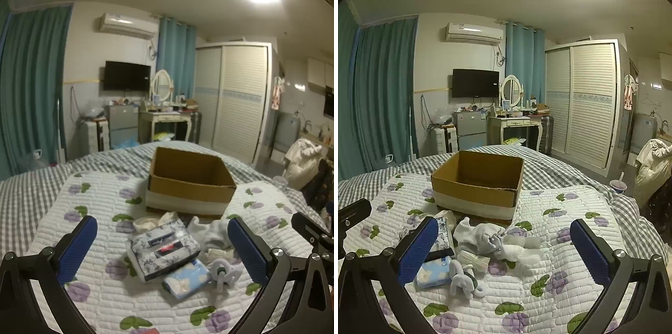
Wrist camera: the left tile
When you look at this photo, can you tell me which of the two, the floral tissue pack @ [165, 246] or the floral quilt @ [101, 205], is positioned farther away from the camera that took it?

floral quilt

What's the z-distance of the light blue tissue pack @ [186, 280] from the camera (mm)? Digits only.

212

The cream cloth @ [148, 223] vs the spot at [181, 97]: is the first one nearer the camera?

Yes.

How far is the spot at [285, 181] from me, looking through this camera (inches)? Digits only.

27.8

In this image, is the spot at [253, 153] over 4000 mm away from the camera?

No.

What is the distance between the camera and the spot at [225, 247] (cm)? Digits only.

26.5

